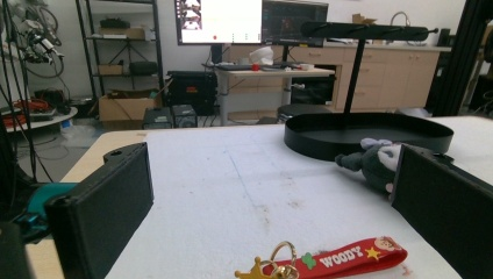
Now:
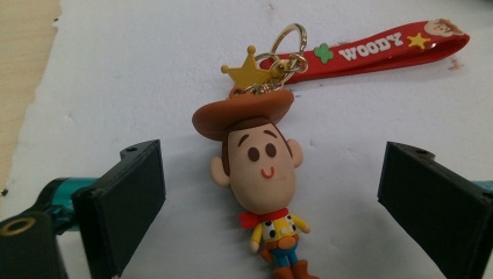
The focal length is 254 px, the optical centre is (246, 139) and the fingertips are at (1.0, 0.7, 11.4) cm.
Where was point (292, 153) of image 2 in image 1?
out of view
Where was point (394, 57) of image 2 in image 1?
[360, 265]
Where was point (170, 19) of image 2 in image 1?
[193, 227]
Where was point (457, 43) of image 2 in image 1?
[400, 255]
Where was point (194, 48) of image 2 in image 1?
[211, 252]
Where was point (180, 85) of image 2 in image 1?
out of view
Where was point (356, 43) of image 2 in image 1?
[331, 253]
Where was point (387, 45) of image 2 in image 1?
[352, 256]
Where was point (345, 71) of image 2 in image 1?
[327, 276]
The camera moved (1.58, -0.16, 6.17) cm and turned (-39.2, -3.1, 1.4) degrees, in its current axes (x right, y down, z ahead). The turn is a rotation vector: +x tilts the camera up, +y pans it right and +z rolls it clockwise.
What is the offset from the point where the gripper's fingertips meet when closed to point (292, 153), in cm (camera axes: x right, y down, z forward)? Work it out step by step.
Match in image 1: out of view, so can't triangulate
Estimated depth ≈ 9.7 cm
Right of the camera = (x - centre x) * depth / focal length = (292 - 246) * 9.7 / 254 = 1.8 cm
Down from the camera = (y - centre y) * depth / focal length = (153 - 139) * 9.7 / 254 = 0.5 cm
Offset = (right, down, depth) - fingertips = (1.8, 0.5, 9.7) - (1.0, 0.7, 11.4) = (0.8, -0.2, -1.7) cm
Would the fingertips close on that exact spot? yes
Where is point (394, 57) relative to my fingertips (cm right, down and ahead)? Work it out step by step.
Match in image 1: (360, 265)
Lens distortion: small
Corrected for the turn = (360, 265) rotated by (39.2, 3.1, -1.4) degrees = (368, 79)
Disparity in x = 368 - 394 = -26 px
Pixels from centre = 368 - 246 = 122 px
Depth = (focal length * move right - pixels from centre * move ahead) / disparity = (254 * 1.58 - 122 * 6.17) / (-26) = (401.32 - 752.74) / (-26) = -351.42 / (-26) = 13.5 cm
Right of the camera = (x - centre x) * depth / focal length = (394 - 246) * 13.5 / 254 = 7.9 cm
Down from the camera = (y - centre y) * depth / focal length = (57 - 139) * 13.5 / 254 = -4.4 cm
Offset = (right, down, depth) - fingertips = (7.9, -4.4, 13.5) - (1.0, 0.7, 11.4) = (6.9, -5.1, 2.1) cm
Would the fingertips close on that exact spot? no
